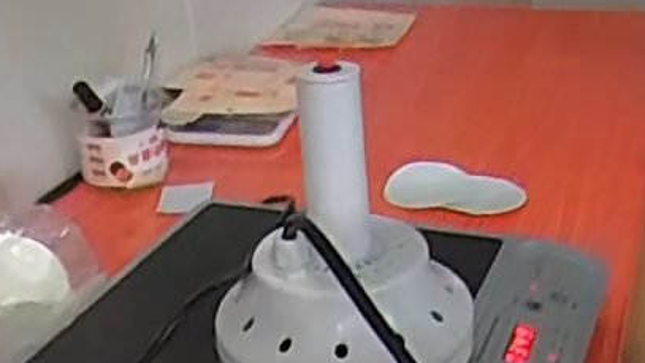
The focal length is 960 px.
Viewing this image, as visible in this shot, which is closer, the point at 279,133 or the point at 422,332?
the point at 422,332

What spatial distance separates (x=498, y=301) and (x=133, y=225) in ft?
1.547

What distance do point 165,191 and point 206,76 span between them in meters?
0.238

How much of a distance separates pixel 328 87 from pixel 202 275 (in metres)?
0.333

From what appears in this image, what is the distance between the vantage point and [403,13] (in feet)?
5.011

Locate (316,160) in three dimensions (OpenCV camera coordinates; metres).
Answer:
(-0.004, -0.012, 0.573)

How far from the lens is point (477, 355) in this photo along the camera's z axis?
58.3 cm

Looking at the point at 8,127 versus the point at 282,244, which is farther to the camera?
the point at 8,127

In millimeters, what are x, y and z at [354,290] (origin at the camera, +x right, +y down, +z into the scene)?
(15, 53, 466)

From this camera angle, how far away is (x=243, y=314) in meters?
0.561

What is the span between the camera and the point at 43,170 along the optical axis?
3.235 feet

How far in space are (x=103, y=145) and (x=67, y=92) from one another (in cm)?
6.4

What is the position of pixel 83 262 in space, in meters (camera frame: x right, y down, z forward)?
(-0.177, 0.060, 0.721)

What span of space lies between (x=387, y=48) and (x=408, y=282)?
2.965 ft

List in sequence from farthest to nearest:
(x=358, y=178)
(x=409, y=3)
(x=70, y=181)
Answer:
1. (x=409, y=3)
2. (x=70, y=181)
3. (x=358, y=178)

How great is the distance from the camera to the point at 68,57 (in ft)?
3.056

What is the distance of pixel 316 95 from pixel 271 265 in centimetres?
9.9

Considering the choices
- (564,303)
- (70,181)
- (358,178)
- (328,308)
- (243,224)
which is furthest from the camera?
(70,181)

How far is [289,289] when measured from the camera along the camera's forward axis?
1.769ft

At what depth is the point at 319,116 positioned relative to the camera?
1.796 ft

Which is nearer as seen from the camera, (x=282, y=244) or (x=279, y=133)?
(x=282, y=244)

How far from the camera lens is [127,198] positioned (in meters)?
0.974

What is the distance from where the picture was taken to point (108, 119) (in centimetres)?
92.3
